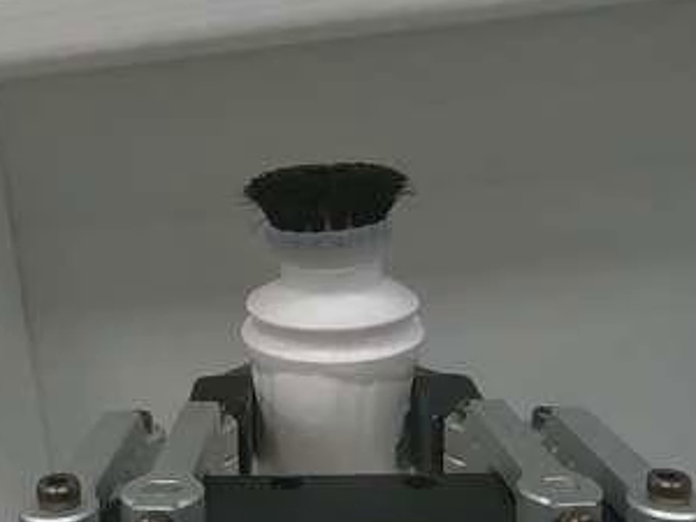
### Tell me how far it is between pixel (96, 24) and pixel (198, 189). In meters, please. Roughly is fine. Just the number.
0.09

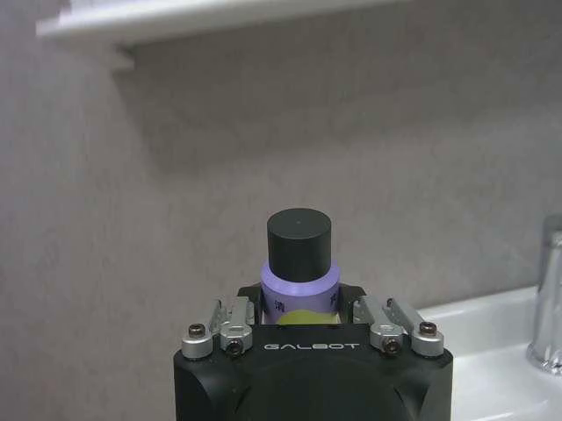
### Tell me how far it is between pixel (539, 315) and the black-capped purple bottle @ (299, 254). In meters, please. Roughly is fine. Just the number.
0.39

